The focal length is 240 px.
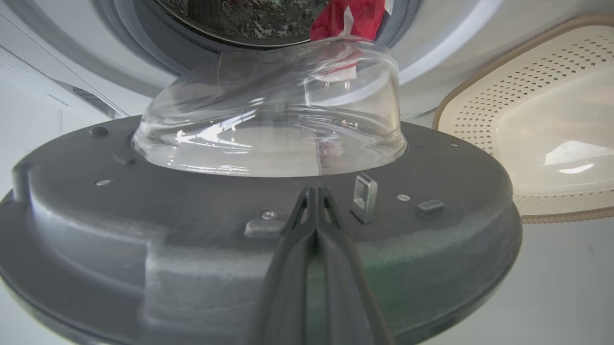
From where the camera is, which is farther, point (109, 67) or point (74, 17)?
point (109, 67)

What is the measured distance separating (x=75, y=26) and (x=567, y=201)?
0.584 m

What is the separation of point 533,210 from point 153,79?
55.7cm

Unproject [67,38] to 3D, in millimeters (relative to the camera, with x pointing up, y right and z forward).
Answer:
(114, -205, 193)

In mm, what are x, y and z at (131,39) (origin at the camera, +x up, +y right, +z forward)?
(120, -159, 211)

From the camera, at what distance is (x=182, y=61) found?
268 millimetres

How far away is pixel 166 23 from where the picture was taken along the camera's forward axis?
0.232 m

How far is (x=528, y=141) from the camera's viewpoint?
13.24 inches

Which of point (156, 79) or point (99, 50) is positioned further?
point (156, 79)

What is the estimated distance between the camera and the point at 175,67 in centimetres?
27.0

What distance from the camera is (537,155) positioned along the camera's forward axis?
0.341 m

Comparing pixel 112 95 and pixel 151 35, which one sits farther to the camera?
pixel 112 95

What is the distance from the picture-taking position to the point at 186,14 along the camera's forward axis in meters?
0.277

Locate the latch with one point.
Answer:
(365, 196)

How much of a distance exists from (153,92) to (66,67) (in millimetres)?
92

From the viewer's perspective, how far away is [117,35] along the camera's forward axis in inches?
8.04

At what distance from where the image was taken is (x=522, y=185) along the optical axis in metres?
0.359

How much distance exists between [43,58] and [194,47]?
0.467 ft
